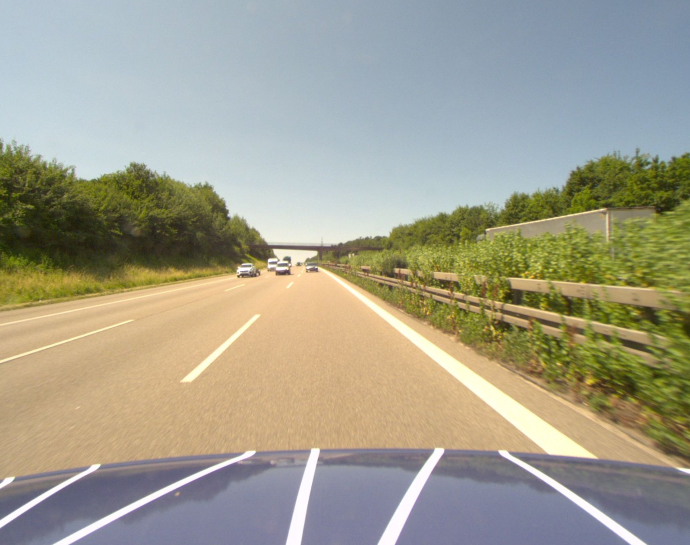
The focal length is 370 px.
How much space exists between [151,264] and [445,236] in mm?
57795

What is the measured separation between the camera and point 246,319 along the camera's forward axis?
10740 millimetres

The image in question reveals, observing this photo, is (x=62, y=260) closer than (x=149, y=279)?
Yes

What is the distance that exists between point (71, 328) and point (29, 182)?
69.6 feet

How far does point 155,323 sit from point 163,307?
441 cm

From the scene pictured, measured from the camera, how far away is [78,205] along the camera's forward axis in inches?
1141

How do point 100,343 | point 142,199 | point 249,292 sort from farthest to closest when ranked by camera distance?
point 142,199 → point 249,292 → point 100,343

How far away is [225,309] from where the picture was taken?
528 inches

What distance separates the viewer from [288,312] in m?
12.1

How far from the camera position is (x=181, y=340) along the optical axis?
8028mm

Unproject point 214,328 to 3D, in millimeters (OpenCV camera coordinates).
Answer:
(-3503, 1478, 9442)

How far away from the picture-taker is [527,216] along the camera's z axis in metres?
50.3

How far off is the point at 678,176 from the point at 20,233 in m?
48.7

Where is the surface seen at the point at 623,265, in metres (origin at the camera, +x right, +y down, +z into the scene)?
(3.17, -0.08, 4.50)

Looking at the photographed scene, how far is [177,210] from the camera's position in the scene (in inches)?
2079

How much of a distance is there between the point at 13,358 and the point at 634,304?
10.1 metres

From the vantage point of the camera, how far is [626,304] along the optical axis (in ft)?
14.0

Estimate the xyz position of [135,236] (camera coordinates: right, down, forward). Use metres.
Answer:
(-23.23, -3.92, 38.40)

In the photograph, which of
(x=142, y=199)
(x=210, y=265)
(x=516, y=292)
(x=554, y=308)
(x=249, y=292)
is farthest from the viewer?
(x=210, y=265)

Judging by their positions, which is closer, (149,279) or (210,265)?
(149,279)

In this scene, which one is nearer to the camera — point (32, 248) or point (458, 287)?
point (458, 287)

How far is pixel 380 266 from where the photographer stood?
1762 centimetres

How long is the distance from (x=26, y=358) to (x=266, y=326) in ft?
16.7
